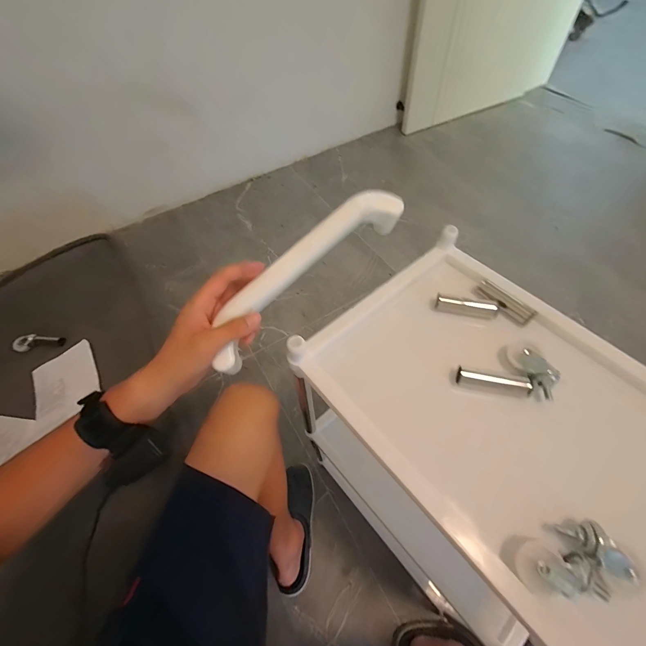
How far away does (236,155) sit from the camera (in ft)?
4.916

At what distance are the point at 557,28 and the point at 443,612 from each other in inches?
94.91

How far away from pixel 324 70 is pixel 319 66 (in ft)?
0.113

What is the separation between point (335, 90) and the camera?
1.544m

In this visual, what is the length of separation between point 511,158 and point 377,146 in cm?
61.8

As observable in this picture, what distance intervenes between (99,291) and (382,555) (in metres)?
0.999

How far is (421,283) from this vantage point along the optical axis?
44.8cm

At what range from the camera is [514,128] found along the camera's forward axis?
1586mm

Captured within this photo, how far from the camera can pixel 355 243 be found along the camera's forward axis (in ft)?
4.335

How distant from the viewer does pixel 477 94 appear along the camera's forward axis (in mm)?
1667

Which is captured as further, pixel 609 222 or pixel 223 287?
pixel 609 222

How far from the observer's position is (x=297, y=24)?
1.237 m

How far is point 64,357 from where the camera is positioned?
741mm

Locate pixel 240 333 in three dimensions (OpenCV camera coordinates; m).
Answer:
(-0.085, 0.011, 0.329)

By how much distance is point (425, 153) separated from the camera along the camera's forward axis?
5.026 feet

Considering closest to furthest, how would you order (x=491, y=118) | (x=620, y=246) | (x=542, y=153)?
(x=620, y=246), (x=542, y=153), (x=491, y=118)

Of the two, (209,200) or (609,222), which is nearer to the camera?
(609,222)

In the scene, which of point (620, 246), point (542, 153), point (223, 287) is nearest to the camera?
point (223, 287)

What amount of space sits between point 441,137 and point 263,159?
89.1 cm

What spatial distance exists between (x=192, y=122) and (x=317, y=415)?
127.6 centimetres

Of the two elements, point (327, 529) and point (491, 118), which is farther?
point (491, 118)

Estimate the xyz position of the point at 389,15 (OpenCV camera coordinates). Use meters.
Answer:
(0.291, -1.346, 1.393)

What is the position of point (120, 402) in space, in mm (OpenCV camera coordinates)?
(-198, 78, 311)
